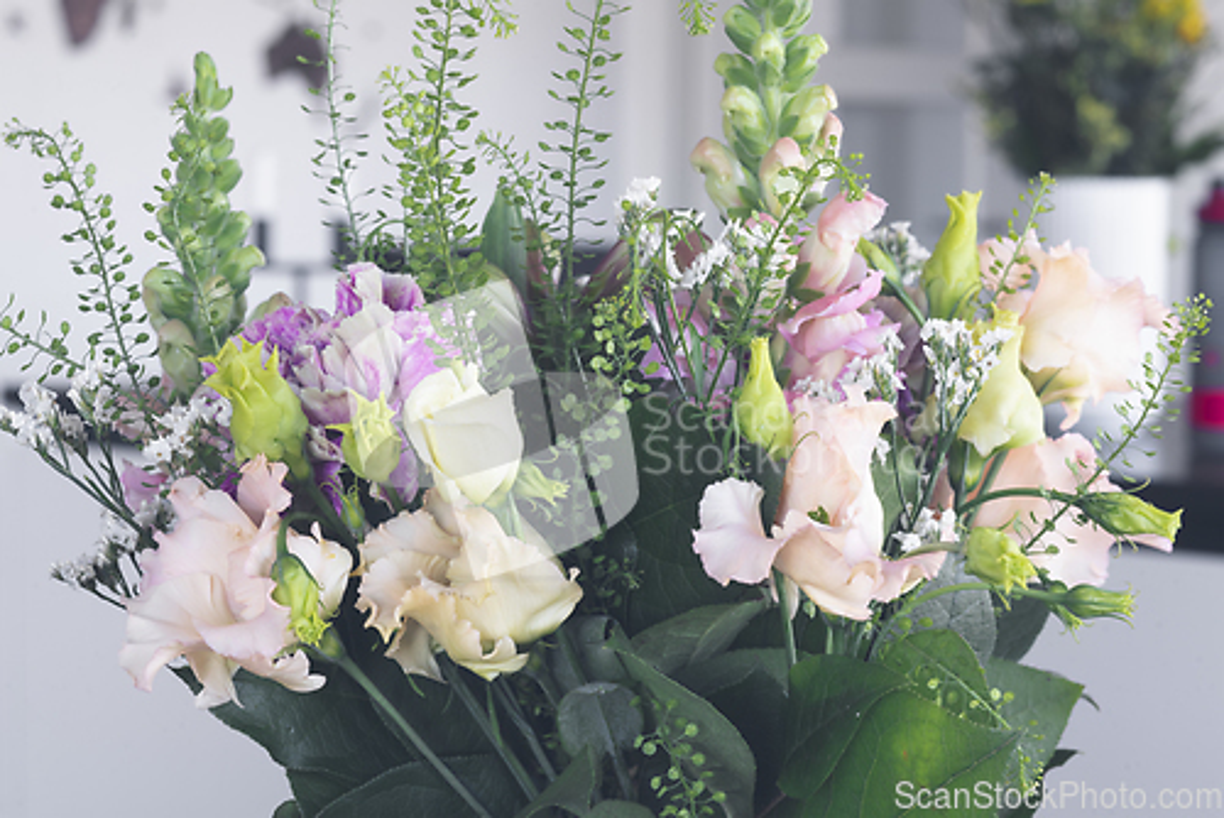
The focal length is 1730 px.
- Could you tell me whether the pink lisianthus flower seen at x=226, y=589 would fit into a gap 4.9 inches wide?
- Yep
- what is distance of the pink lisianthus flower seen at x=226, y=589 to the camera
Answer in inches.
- About 20.9 inches
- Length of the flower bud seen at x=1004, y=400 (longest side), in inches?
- About 1.7 inches
